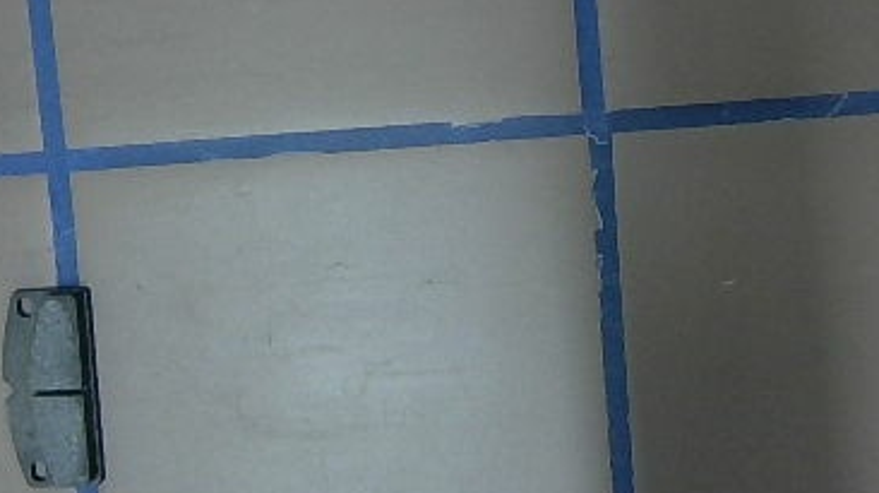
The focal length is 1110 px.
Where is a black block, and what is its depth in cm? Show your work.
Location: (51, 383)
Edges: (43, 287), (59, 486)
Apparent size = √((59 - 43)² + (486 - 287)²) = 200 px
Real size ≈ 8.9 cm
Distance = focal length · real size / apparent size = 1110 · 8.9 / 200 = 49.4 cm
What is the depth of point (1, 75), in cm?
49.3
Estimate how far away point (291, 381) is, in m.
0.50
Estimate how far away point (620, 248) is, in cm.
48.7
